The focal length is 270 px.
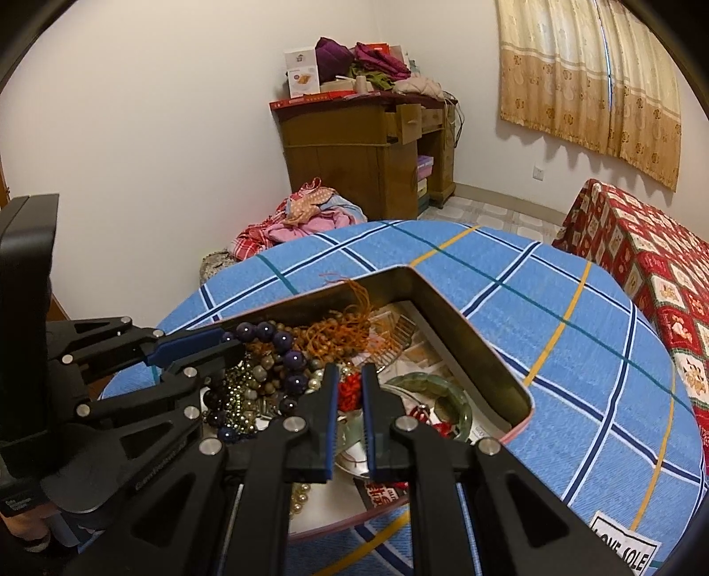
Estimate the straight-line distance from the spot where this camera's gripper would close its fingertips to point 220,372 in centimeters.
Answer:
7.2

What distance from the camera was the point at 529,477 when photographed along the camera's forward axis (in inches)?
1.94

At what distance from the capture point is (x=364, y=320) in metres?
0.200

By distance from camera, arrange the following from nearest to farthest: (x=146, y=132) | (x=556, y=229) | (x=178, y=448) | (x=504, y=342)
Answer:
(x=178, y=448) → (x=504, y=342) → (x=146, y=132) → (x=556, y=229)

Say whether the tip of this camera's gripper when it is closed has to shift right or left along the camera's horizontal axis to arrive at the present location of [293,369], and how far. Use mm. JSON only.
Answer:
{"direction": "left", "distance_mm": 32}

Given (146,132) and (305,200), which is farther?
(305,200)

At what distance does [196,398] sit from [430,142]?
180.2 cm

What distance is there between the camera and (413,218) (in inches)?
53.84

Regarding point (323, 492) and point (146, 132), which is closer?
point (323, 492)

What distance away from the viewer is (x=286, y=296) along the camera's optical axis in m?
0.255

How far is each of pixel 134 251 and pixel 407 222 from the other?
98.2 centimetres

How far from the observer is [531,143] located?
1326 millimetres

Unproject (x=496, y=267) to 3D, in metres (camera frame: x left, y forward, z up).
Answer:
(-0.159, 0.256, 0.036)

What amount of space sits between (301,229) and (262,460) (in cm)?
109.8

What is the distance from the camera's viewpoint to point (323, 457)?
0.069 meters

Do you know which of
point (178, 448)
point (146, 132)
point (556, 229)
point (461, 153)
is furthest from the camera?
point (461, 153)

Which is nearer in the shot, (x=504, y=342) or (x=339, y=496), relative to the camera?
(x=339, y=496)

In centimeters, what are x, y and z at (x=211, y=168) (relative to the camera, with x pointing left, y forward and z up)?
(55.8, 92.8, 55.5)

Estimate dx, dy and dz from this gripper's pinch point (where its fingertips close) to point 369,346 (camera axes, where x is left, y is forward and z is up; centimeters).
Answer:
(-1.7, 7.6, 0.3)

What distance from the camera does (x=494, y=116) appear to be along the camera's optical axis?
1.362 meters

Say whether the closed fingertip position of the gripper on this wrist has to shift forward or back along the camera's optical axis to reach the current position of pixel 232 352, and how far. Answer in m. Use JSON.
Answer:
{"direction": "forward", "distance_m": 0.023}

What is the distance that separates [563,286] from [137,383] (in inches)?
16.95

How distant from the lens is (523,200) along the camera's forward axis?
5.326 ft

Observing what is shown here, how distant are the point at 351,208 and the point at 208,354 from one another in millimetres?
1097

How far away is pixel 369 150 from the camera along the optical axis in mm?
970

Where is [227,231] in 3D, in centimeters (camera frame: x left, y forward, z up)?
(53.9, 112.4, 32.1)

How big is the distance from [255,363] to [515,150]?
2.121 m
